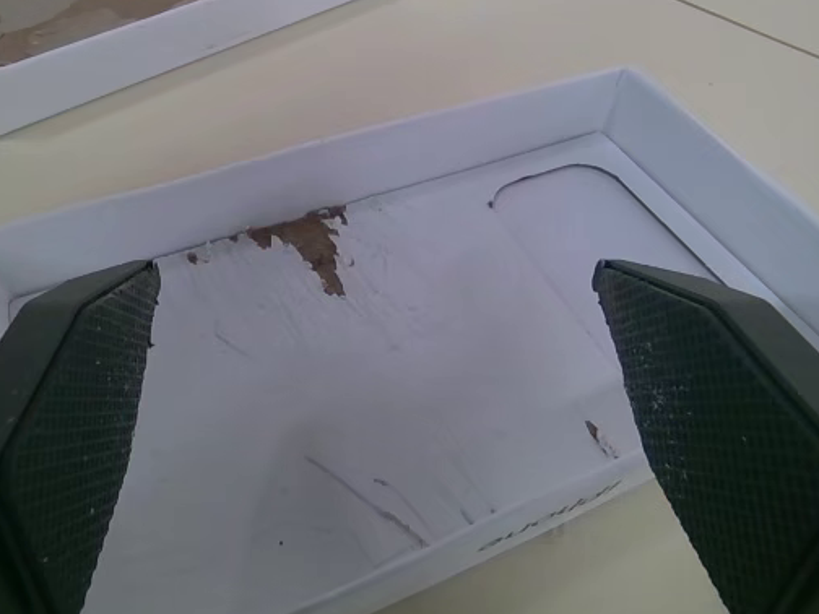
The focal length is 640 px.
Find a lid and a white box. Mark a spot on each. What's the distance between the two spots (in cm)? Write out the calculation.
Lid: at (740, 405), depth ≈ 6.8 cm
White box: at (338, 450), depth ≈ 13.8 cm
Gap in the image plane ≈ 5.0 cm
Depth gap = 13.8 - 6.8 = 7.0 cm
Distance = sqrt(gap in the image plane^2 + depth gap^2) = sqrt(5.0^2 + 7.0^2) = 8.6 cm
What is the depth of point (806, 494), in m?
0.059
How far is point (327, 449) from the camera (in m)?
0.139
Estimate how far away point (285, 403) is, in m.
0.146
